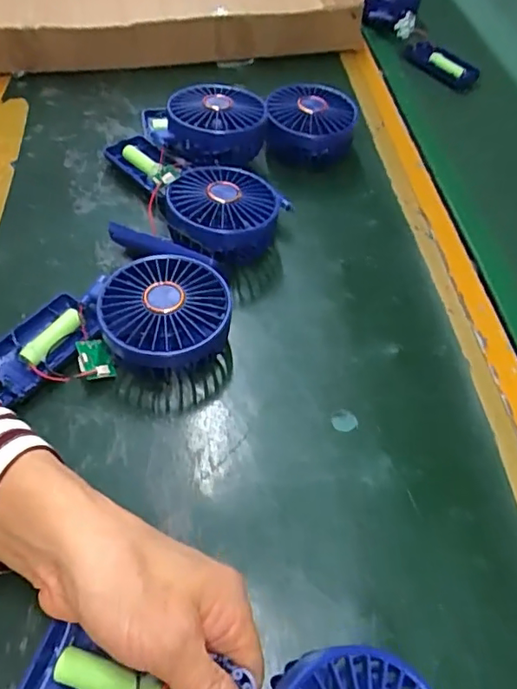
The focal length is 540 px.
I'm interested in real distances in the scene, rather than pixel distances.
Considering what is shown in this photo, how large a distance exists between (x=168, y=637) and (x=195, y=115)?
420 millimetres

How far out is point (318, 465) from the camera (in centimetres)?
33.8

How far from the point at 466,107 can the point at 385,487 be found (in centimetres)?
57.0

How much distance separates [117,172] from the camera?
0.500 metres

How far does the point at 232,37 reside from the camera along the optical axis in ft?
2.035

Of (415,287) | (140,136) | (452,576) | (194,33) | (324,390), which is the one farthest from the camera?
(194,33)

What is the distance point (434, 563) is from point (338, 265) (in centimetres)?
23.8

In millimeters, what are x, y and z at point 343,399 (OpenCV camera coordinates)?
(58, 38, 368)

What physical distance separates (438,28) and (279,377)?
1.804 feet

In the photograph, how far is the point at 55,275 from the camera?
424 millimetres

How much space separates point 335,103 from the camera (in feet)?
1.675

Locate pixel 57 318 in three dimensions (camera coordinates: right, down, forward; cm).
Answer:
(-14.0, -1.8, 37.7)

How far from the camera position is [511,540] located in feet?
1.040

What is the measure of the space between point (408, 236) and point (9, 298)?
33.2 cm

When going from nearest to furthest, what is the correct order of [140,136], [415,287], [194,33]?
[415,287] → [140,136] → [194,33]

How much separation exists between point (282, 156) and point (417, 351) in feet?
0.810

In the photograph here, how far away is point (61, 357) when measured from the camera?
36.2 centimetres

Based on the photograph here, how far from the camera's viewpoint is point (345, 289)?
1.423ft

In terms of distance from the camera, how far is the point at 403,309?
0.418 meters

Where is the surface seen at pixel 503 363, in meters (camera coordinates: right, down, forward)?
(0.178, 0.014, 0.393)

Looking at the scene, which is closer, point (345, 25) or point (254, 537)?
point (254, 537)

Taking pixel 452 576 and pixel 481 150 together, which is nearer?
pixel 452 576

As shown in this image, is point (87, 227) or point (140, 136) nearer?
point (87, 227)
